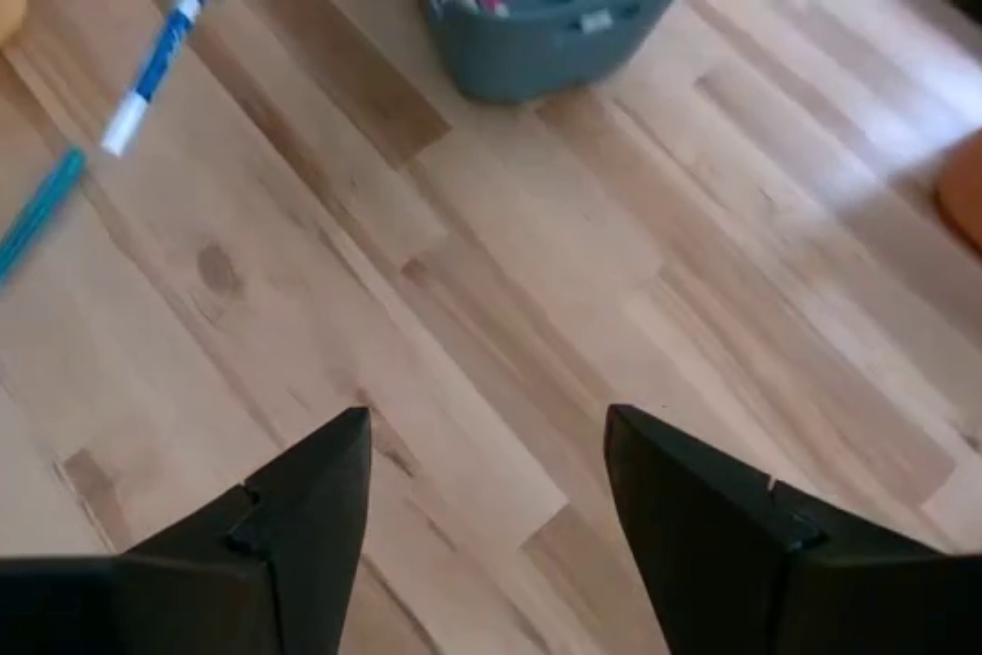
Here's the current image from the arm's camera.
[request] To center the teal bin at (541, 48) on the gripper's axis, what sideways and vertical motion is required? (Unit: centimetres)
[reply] right: 3.9 cm, then up: 8.3 cm
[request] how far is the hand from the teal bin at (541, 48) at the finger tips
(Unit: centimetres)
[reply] approx. 24.5 cm
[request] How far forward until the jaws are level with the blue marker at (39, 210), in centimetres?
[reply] approx. 21.3 cm
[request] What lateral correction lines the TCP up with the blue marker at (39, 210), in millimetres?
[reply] left: 222 mm
